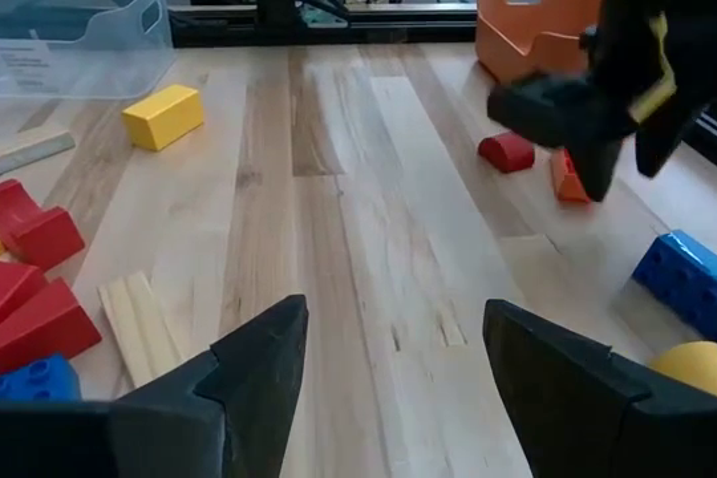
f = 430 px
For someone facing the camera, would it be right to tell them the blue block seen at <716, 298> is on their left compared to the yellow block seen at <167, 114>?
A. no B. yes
B.
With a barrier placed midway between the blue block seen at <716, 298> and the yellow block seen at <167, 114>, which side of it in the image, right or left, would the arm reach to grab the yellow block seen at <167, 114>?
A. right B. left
B.
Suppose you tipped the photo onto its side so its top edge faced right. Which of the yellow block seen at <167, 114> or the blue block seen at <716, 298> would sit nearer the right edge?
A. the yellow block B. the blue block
A.
